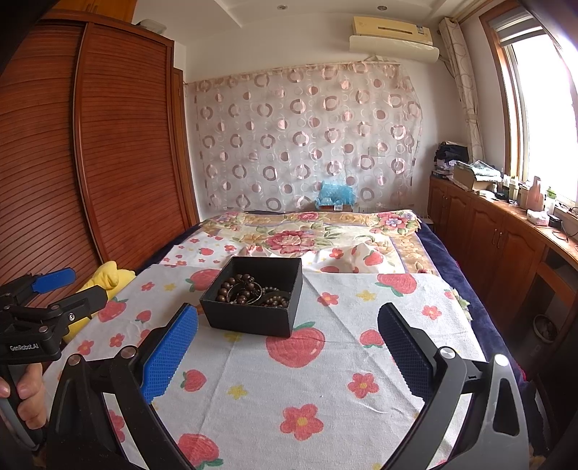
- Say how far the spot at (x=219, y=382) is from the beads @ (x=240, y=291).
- About 16.1 centimetres
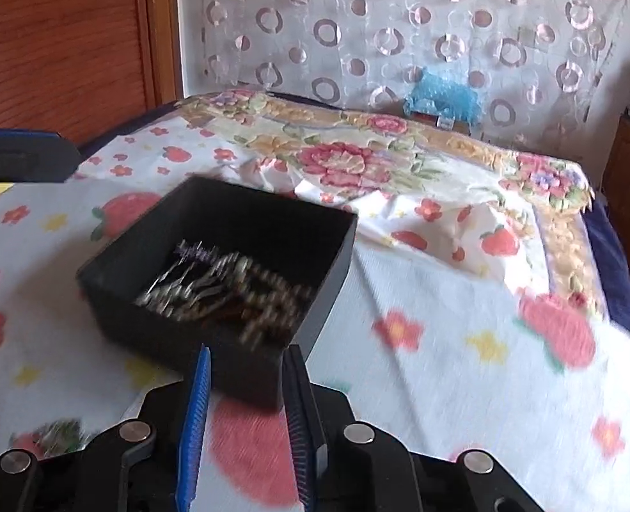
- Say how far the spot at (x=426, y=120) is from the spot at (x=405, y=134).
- About 54.7 centimetres
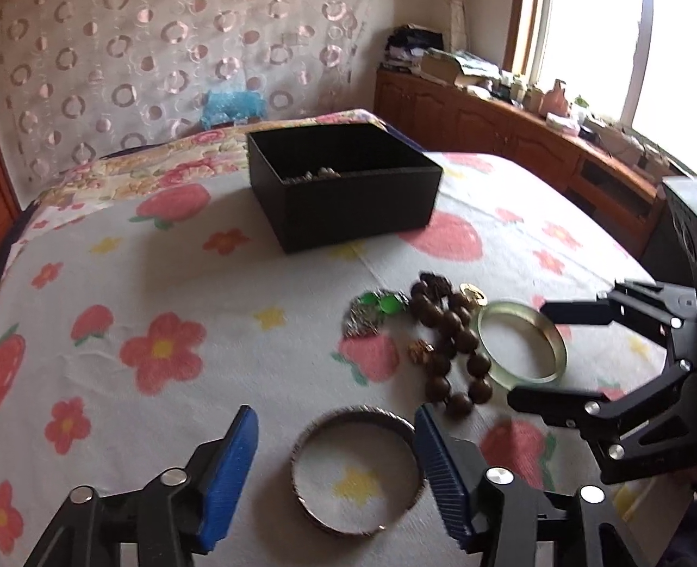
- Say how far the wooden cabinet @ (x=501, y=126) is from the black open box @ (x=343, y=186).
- About 149.1 centimetres
